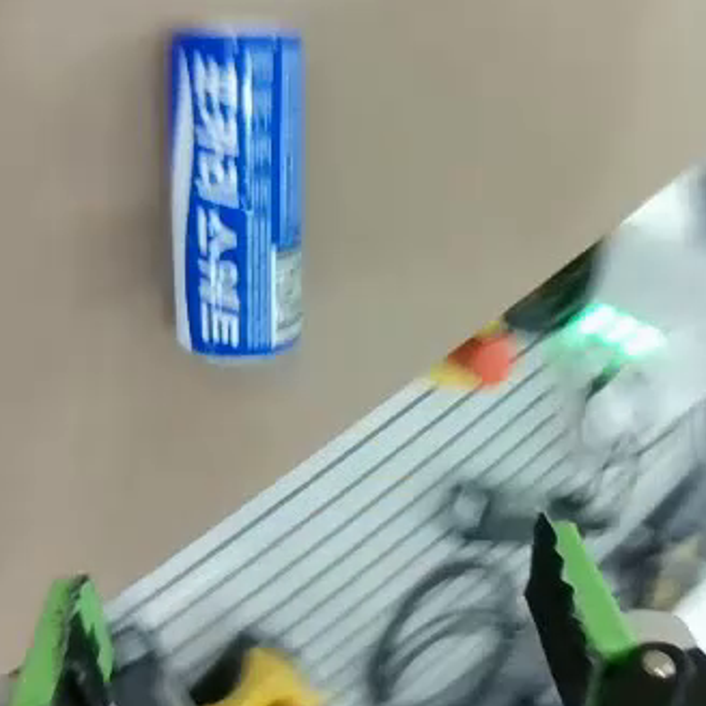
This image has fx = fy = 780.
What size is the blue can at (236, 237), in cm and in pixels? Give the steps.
Real size ~ 12.6 cm
Opposite edges: (236, 26), (236, 358)
Apparent size = 358 - 26 = 332 px
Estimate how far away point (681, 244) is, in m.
0.618
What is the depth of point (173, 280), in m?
0.334
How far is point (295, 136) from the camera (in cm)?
28.8
